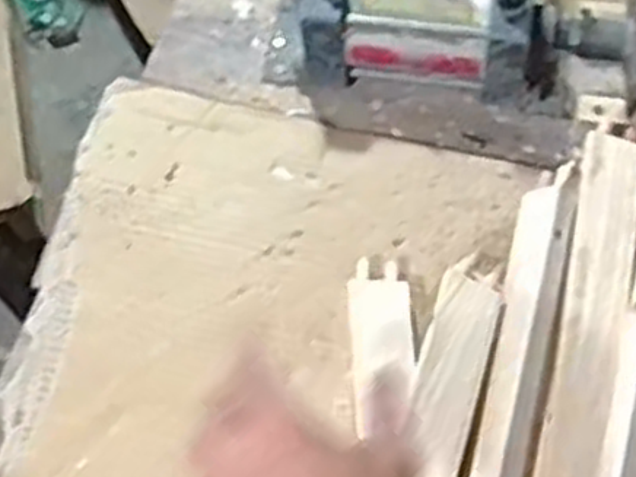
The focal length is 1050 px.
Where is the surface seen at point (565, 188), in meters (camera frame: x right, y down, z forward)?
(0.189, -0.038, 0.787)

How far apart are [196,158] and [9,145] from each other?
86.6 cm

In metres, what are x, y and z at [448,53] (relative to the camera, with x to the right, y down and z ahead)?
(0.107, -0.152, 0.854)

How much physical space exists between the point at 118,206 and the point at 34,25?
113.6 centimetres

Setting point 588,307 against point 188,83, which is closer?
point 588,307

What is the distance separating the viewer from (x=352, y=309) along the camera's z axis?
799 mm

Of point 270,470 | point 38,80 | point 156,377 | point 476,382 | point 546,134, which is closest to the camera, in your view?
point 270,470

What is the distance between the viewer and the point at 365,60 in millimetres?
887

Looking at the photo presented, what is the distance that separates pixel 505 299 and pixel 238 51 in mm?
348

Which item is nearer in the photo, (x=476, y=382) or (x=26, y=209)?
(x=476, y=382)

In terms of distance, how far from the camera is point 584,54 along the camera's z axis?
2.870 feet

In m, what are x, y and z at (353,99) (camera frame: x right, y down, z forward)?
(0.032, -0.120, 0.912)

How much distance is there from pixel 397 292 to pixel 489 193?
118mm

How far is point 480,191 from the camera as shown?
848 millimetres

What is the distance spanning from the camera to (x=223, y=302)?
2.712ft

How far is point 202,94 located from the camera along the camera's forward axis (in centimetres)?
92.5

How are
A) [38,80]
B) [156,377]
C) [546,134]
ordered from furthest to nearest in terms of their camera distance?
[38,80], [546,134], [156,377]

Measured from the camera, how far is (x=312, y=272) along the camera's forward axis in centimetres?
83.1

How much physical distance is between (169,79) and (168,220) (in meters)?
0.153

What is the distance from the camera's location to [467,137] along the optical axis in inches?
35.09

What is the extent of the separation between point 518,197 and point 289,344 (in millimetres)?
219

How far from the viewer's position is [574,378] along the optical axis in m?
0.716

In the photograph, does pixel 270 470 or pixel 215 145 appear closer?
pixel 270 470
